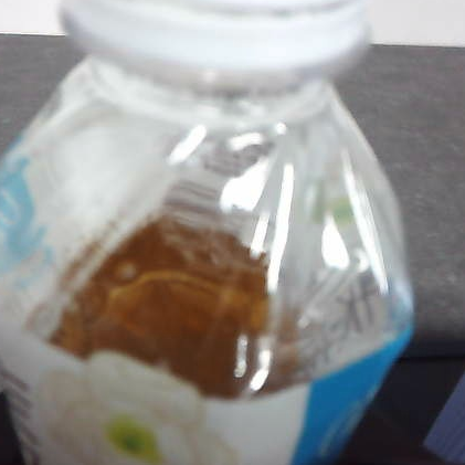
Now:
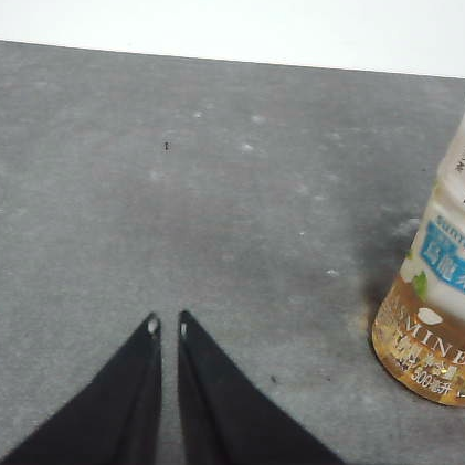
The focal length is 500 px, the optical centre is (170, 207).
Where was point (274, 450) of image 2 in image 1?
on the gripper
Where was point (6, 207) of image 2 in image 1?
out of view
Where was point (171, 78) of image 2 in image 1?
out of view
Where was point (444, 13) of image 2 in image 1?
out of view
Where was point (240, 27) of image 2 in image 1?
out of view
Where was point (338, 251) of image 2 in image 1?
hidden
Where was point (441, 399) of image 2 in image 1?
out of view
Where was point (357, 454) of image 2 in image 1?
out of view
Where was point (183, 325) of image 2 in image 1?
on the gripper
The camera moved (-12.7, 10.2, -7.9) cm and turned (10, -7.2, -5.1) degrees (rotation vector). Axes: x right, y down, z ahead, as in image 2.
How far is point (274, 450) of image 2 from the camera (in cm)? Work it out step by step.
Match in image 1: it moves with the camera, so can't triangulate
Estimated depth ~ 6.9 cm
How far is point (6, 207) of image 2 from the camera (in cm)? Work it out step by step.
Match in image 1: out of view, so can't triangulate
Estimated depth ~ 36.5 cm
